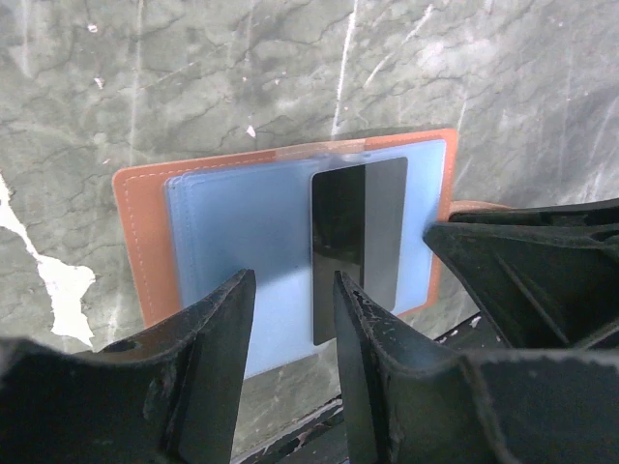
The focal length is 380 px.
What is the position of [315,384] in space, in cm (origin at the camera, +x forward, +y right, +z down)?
(21.3, 0.4, 8.4)

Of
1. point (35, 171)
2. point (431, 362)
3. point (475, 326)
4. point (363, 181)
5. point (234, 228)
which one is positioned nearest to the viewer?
point (431, 362)

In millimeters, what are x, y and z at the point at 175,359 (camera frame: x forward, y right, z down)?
(67, -24, 22)

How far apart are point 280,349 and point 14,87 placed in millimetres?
140

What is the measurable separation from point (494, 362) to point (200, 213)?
0.394ft

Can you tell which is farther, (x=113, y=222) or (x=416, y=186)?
(x=416, y=186)

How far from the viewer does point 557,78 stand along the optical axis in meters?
0.219

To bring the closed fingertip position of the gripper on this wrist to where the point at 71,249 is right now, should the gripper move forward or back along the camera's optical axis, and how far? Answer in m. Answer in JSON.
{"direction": "back", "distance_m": 0.019}

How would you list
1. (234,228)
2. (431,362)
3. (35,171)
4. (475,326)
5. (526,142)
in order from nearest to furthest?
1. (431,362)
2. (35,171)
3. (234,228)
4. (526,142)
5. (475,326)

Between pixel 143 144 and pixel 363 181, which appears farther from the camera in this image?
pixel 363 181

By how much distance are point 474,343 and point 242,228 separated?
0.212 metres

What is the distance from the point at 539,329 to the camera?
0.161 metres

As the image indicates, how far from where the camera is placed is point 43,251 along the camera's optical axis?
0.126 metres

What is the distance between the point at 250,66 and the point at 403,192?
91mm

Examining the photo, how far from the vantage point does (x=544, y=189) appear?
0.826 ft

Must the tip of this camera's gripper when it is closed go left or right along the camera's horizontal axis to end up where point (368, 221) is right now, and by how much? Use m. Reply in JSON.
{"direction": "right", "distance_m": 0.027}

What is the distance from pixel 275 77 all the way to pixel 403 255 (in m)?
0.110

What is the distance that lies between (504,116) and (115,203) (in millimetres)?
200

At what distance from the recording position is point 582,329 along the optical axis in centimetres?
14.6

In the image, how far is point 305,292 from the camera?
0.174 metres

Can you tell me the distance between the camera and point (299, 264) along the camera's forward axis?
16.7 centimetres

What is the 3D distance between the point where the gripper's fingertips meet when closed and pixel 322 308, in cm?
3.9

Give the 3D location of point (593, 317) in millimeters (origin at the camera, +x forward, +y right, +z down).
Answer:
(145, 110, 32)

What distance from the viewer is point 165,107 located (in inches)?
5.07

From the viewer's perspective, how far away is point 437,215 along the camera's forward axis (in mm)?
203

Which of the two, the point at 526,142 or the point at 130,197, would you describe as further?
the point at 526,142

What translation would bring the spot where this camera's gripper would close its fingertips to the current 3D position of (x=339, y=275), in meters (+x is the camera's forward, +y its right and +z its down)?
(-0.012, 0.010, -0.004)
